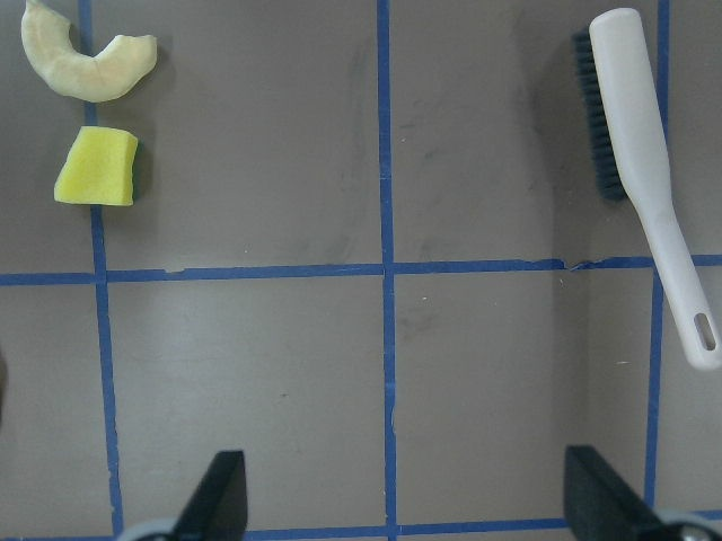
Depth comparison between the spot at pixel (x=539, y=203) and the spot at pixel (x=593, y=486): which is farther?
[A] the spot at pixel (x=539, y=203)
[B] the spot at pixel (x=593, y=486)
Answer: [A] the spot at pixel (x=539, y=203)
What's the range from the camera to the spot at pixel (x=62, y=329)?
[A] 448 mm
[B] 834 mm
Answer: [A] 448 mm
how far away is the spot at pixel (x=389, y=54) from the camera in this shot
[A] 1841 mm
[B] 431 mm
[C] 3806 mm
[D] 891 mm
Answer: [B] 431 mm
Which object lies further away from the lens, the spot at pixel (x=187, y=515) or the spot at pixel (x=357, y=525)?
[A] the spot at pixel (x=357, y=525)
[B] the spot at pixel (x=187, y=515)
Answer: [A] the spot at pixel (x=357, y=525)
How far back from the lens is the spot at pixel (x=117, y=59)?
[A] 798 mm
[B] 400 mm
[C] 1590 mm
Answer: [B] 400 mm
Distance, the spot at pixel (x=593, y=486) to the spot at pixel (x=357, y=525)?
[A] 398 mm
[B] 765 mm
Answer: [A] 398 mm
Judging from the image, how far is the spot at pixel (x=117, y=59) from the spot at pixel (x=187, y=515)?
[A] 269 mm
[B] 391 mm
[C] 569 mm
Answer: [B] 391 mm
